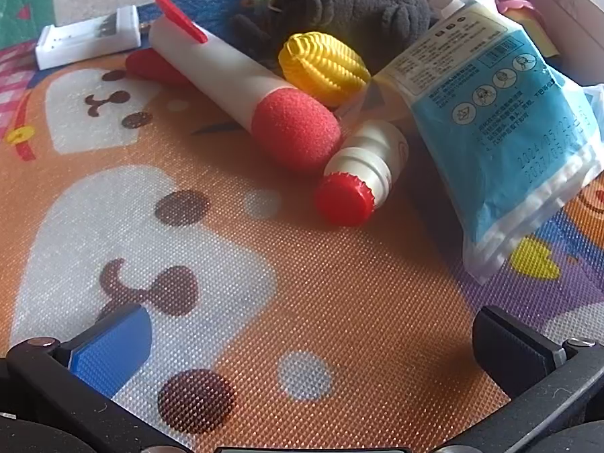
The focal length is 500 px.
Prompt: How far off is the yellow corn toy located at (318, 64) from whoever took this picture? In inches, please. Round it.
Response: The yellow corn toy located at (318, 64) is at a depth of 9 inches.

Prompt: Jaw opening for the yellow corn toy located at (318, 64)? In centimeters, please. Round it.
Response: The width of the yellow corn toy located at (318, 64) is 4 centimeters.

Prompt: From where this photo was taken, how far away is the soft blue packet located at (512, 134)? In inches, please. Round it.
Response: The soft blue packet located at (512, 134) lies at roughly 7 inches from the camera.

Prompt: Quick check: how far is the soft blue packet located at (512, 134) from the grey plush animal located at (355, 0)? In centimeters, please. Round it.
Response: In the real scene, the soft blue packet located at (512, 134) and the grey plush animal located at (355, 0) are separated by 12 centimeters, point to point.

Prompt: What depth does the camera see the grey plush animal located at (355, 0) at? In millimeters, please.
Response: Seen from the camera, the grey plush animal located at (355, 0) lies at a depth of 248 millimeters.

